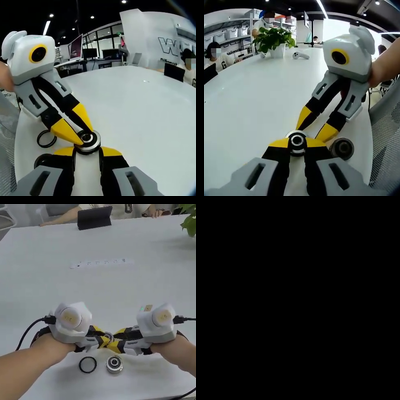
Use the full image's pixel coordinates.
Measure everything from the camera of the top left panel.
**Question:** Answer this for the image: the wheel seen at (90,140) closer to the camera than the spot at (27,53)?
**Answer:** No.

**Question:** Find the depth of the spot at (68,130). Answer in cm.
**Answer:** 10.2 centimetres.

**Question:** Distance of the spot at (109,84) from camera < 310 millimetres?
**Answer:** No.

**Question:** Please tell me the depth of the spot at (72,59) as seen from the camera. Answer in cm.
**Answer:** 80.5 centimetres.

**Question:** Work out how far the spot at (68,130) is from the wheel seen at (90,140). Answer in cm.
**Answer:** 3.6 centimetres.

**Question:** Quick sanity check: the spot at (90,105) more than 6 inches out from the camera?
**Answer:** Yes.

